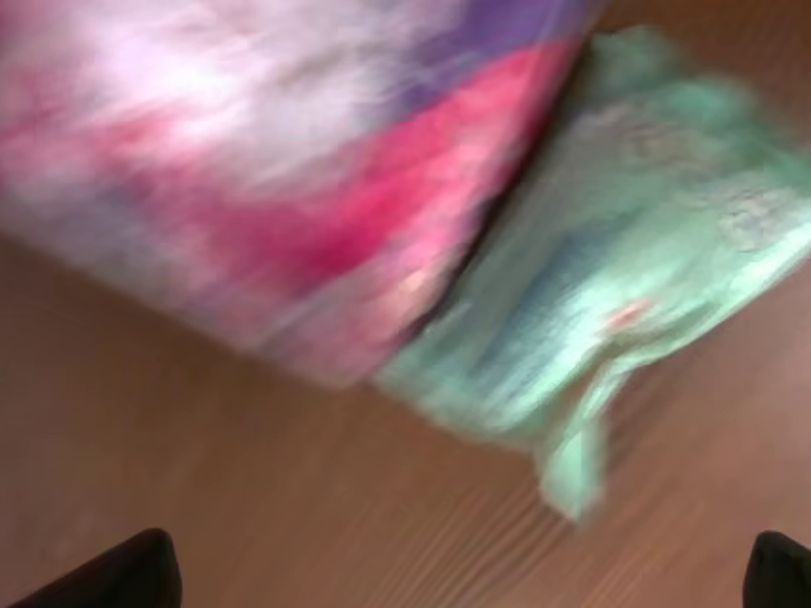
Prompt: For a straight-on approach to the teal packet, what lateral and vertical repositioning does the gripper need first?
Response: About 5.3 centimeters to the right and 3.8 centimeters up.

